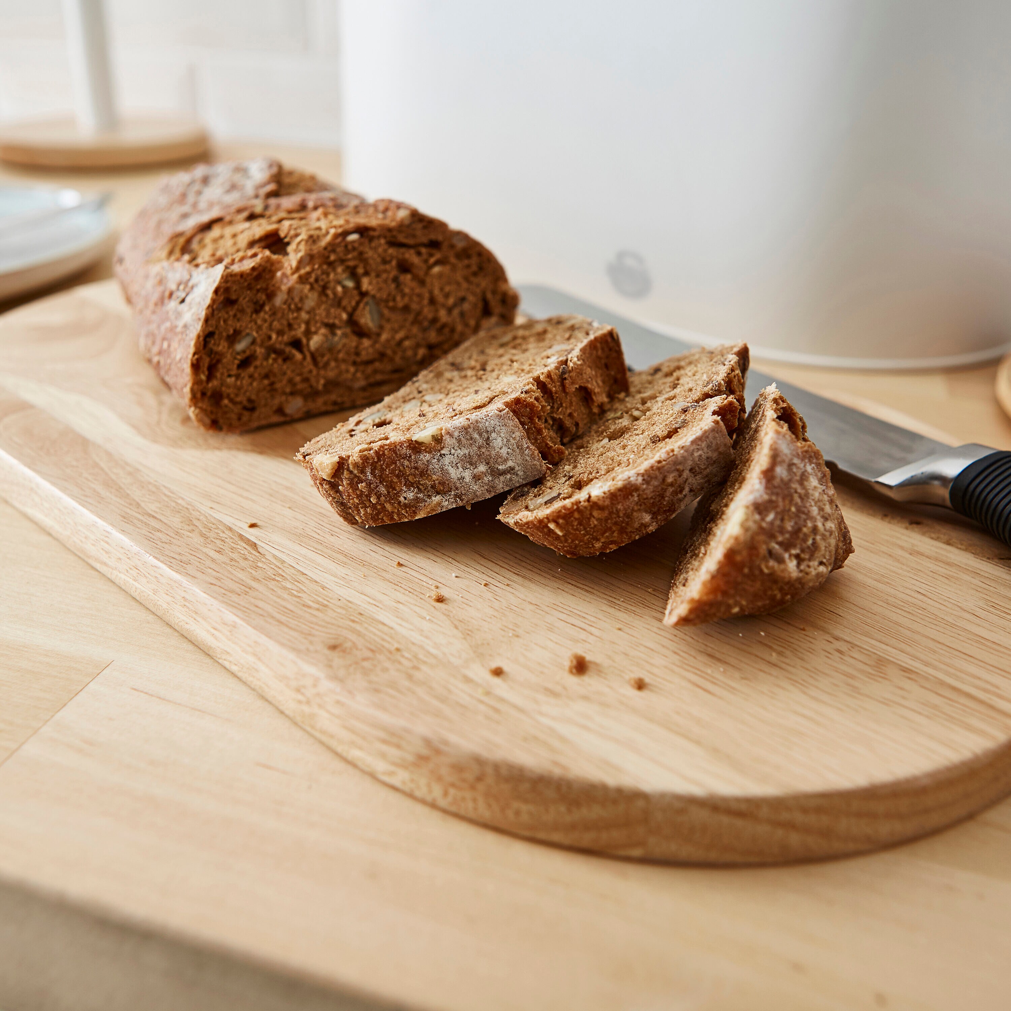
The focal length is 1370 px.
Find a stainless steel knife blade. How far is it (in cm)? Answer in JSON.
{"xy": [822, 414], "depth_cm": 44.5}
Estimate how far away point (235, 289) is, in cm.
43.2
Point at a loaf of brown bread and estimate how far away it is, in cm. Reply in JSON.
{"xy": [297, 292], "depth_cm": 44.1}
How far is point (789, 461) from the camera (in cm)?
35.1
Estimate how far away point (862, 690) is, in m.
0.345
